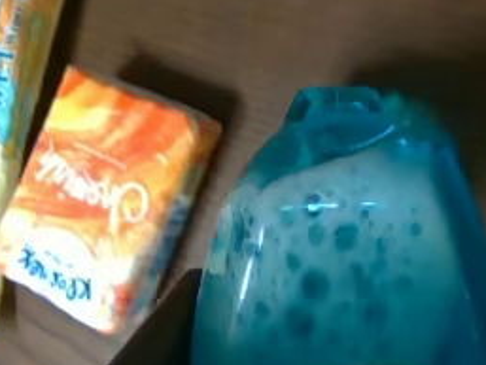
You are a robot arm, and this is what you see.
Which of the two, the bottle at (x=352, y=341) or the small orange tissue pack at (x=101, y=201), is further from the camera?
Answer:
The small orange tissue pack.
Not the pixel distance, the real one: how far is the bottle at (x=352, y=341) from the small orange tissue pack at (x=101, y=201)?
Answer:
5.6 in.
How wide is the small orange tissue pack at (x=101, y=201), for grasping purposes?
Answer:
2.1 in.
